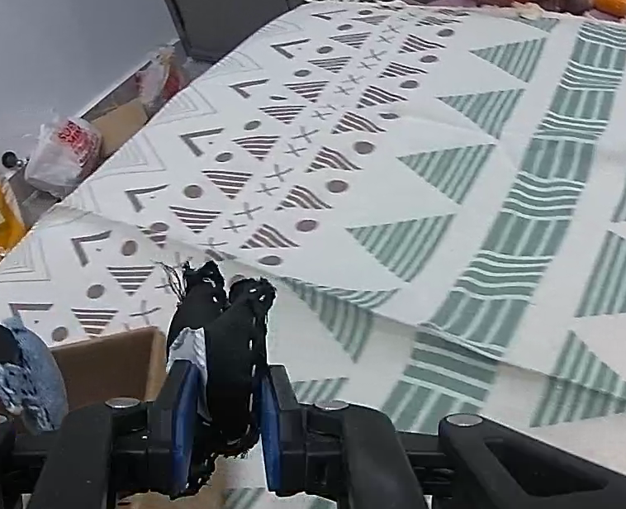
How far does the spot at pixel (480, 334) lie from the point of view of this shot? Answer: 0.345 meters
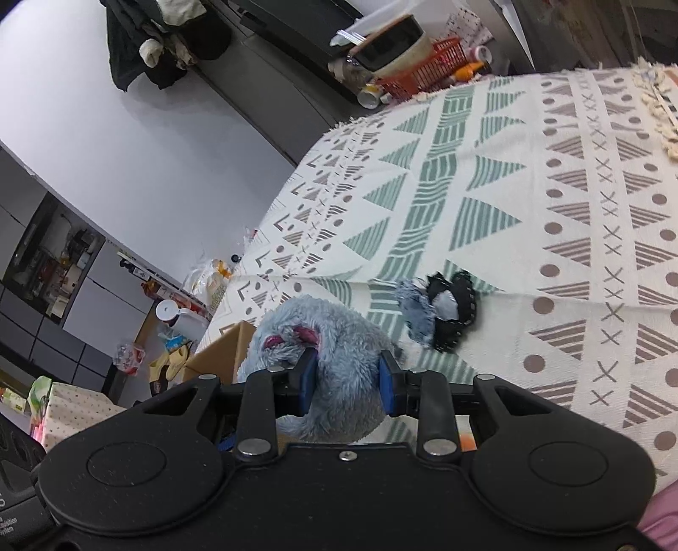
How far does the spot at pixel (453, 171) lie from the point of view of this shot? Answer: 0.370 meters
